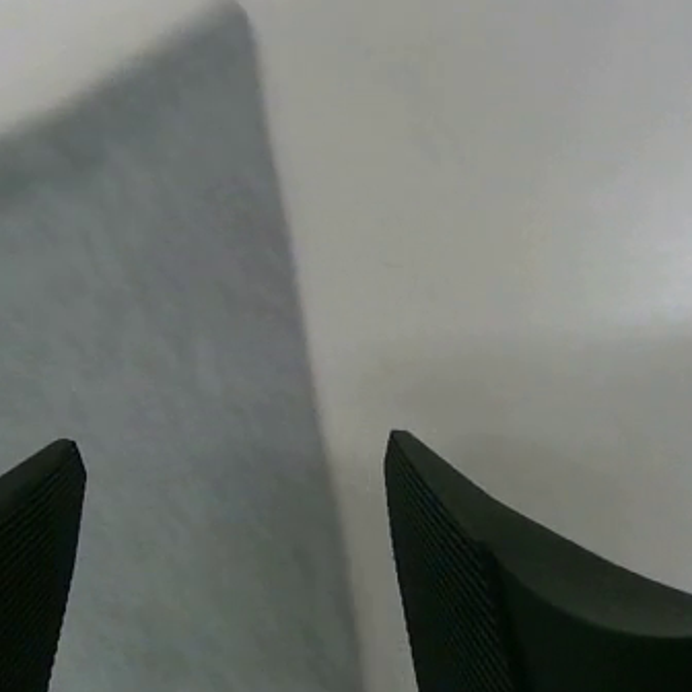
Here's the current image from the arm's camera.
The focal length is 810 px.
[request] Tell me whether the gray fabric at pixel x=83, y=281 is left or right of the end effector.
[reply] Left.
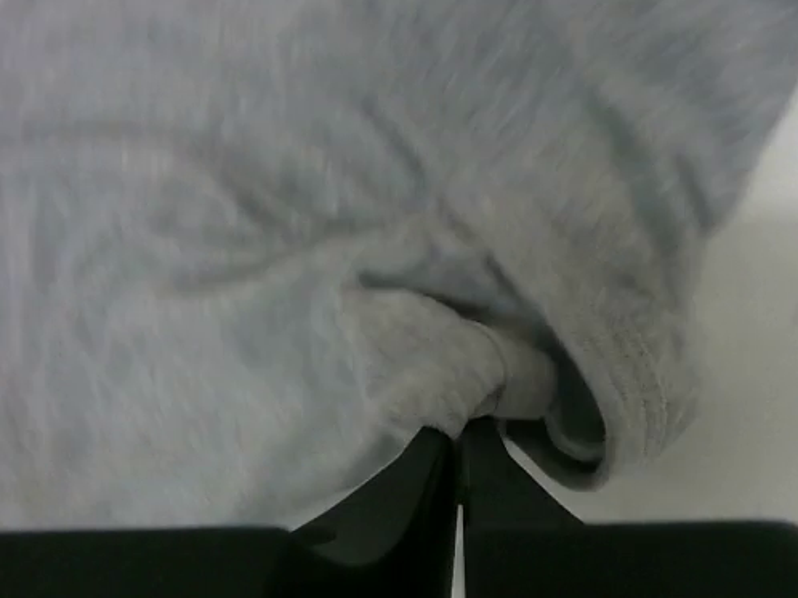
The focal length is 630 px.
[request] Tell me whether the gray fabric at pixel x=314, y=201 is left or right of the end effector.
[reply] Left.
